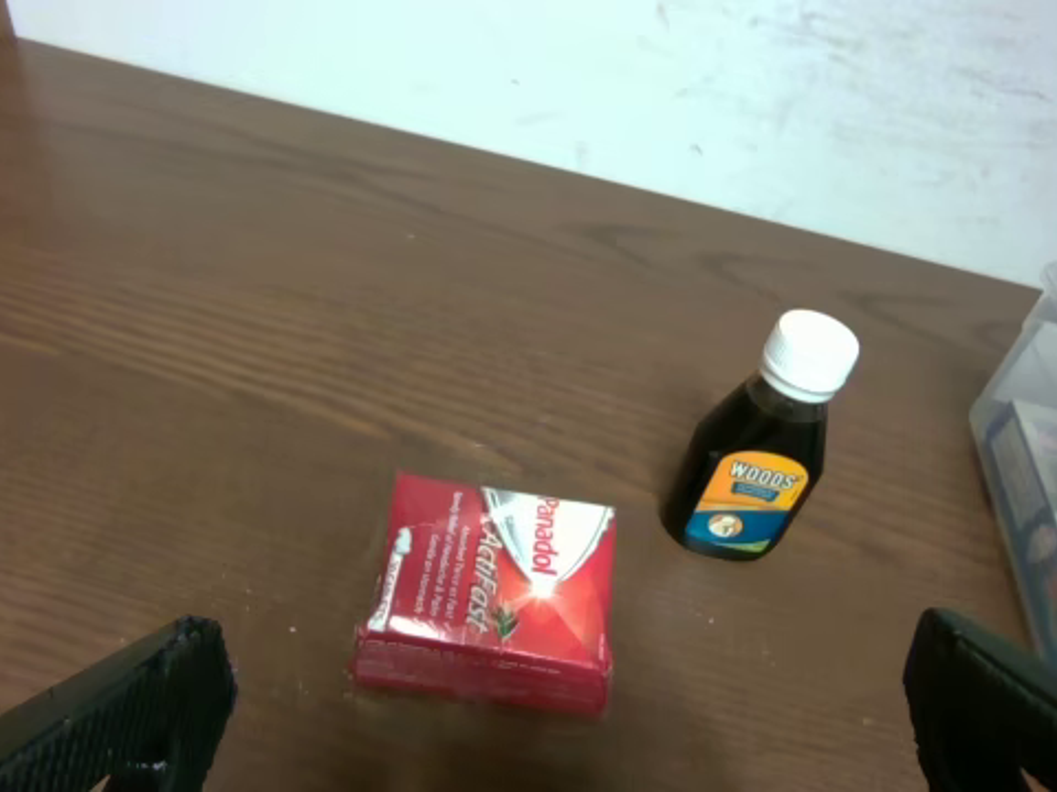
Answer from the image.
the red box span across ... 7.7 cm
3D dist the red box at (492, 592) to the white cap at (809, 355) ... 13.6 cm
